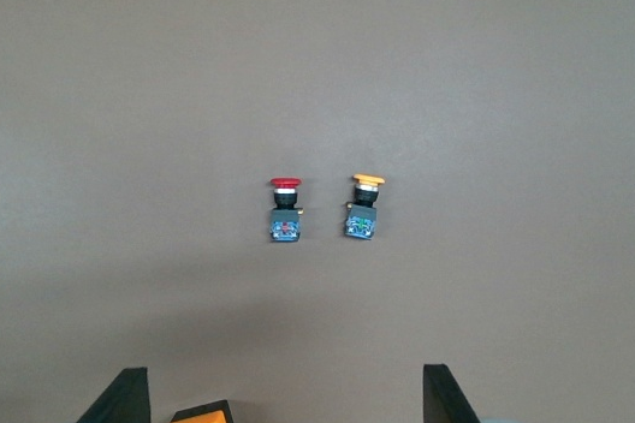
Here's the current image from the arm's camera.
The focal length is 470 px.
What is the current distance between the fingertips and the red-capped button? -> About 0.417 m from the red-capped button.
